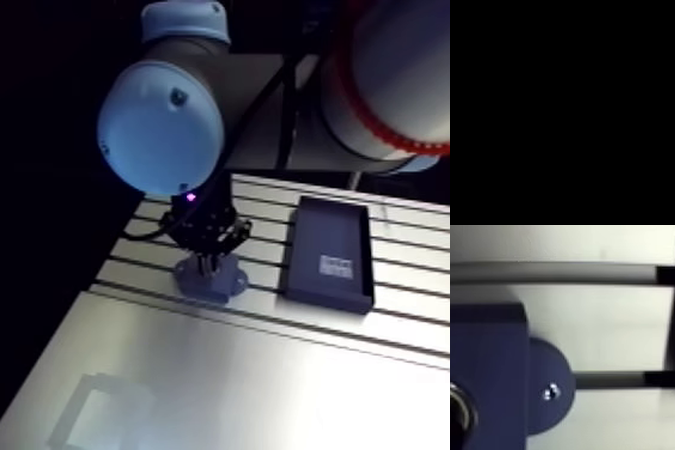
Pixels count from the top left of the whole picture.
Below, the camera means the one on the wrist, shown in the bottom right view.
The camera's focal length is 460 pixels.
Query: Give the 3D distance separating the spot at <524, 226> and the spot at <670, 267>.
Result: 69 mm
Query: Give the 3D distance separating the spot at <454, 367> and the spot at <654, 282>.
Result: 95 mm
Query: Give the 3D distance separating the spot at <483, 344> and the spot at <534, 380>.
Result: 34 mm
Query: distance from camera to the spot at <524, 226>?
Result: 179 mm
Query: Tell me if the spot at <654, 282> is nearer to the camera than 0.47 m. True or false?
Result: True
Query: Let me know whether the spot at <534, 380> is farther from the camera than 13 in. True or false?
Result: False
